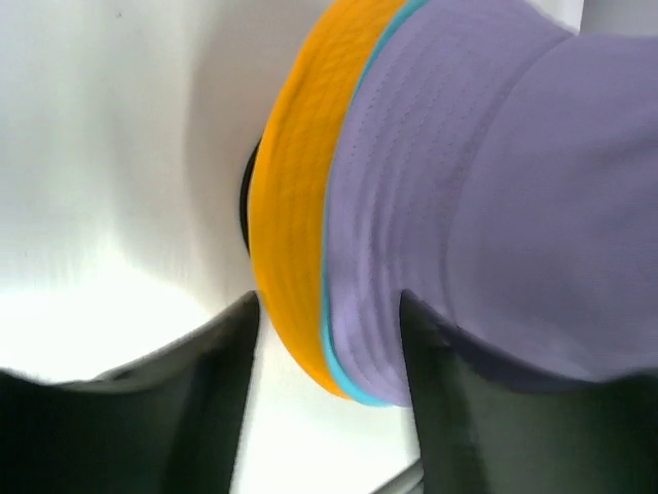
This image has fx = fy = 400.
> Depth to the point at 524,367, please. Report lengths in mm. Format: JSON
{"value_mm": 79}
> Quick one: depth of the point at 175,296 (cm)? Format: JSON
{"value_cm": 24.0}
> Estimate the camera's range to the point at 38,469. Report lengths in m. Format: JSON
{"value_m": 0.036}
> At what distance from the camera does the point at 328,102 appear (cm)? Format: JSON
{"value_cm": 15.7}
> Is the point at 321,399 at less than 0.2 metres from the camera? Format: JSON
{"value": false}
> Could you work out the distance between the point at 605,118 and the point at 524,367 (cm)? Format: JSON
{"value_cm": 8.7}
